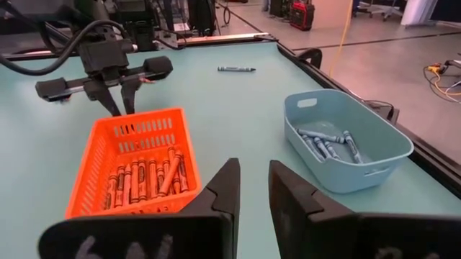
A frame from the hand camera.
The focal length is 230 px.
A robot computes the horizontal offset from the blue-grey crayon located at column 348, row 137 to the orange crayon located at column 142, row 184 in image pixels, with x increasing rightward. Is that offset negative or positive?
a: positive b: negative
b
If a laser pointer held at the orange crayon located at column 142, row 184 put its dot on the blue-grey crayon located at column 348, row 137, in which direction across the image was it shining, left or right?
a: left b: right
b
